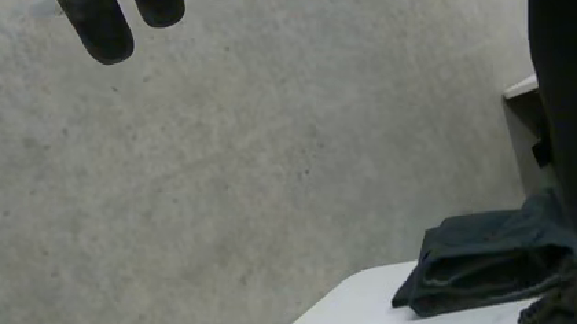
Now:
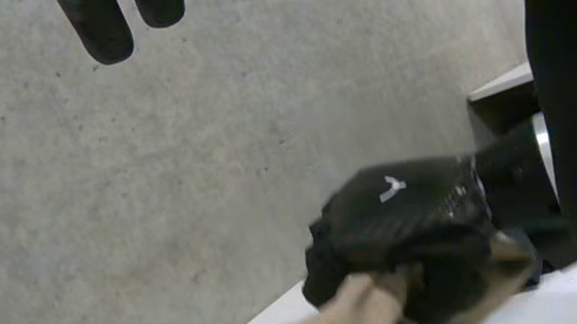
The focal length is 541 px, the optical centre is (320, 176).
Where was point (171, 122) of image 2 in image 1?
[216, 130]
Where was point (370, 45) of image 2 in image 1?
[405, 47]
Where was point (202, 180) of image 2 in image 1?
[247, 185]
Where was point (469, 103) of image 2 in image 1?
[504, 101]
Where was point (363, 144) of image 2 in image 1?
[400, 145]
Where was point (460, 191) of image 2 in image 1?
moved
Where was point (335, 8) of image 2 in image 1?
[370, 12]
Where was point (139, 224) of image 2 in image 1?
[189, 228]
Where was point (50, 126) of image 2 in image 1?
[106, 137]
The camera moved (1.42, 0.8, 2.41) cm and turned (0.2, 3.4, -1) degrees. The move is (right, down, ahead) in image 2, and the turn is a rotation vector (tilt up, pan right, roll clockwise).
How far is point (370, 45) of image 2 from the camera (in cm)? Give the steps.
In image 1: (405, 47)
Lens distortion: small
With the camera's turn undone = (405, 47) rotated by (-0.2, -3.4, 1) degrees = (375, 51)
Disparity in y = 51 - 45 = 6 px, too small to triangulate
Depth: about 136.3 cm
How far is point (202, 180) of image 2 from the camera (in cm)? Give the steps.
In image 1: (247, 185)
Lens distortion: small
With the camera's turn undone = (247, 185) rotated by (-0.2, -3.4, 1) degrees = (214, 185)
Disparity in x = 214 - 202 = 12 px
Pixels from centre = 214 - 320 = -106 px
Depth = (focal length * move right - pixels from centre * move ahead) / disparity = (541 * 1.42 - (-106) * 2.41) / 12 = (768.22 - (-255.46)) / 12 = 1023.68 / 12 = 85.3 cm
